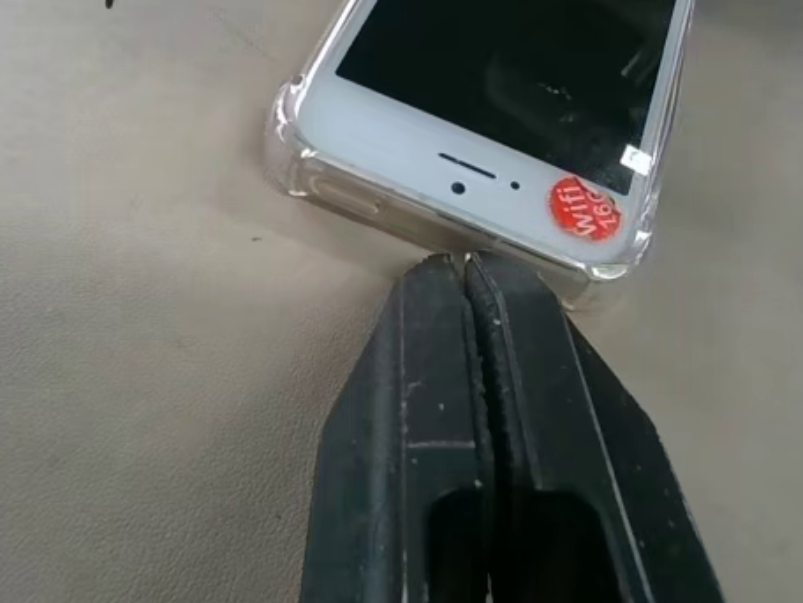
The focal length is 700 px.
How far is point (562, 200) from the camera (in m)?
0.106
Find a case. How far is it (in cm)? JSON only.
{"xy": [303, 170], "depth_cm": 10.3}
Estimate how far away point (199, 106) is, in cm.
11.2
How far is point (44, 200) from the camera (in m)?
0.099
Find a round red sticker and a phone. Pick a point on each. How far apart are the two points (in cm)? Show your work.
Round red sticker: pixel (585, 212), depth ≈ 10.6 cm
Phone: pixel (486, 89), depth ≈ 11.4 cm
Gap in the image plane ≈ 2.5 cm
Depth gap = 11.4 - 10.6 = 0.8 cm
Total distance = sqrt(gap in the image plane^2 + depth gap^2) = sqrt(2.5^2 + 0.8^2) = 2.6 cm
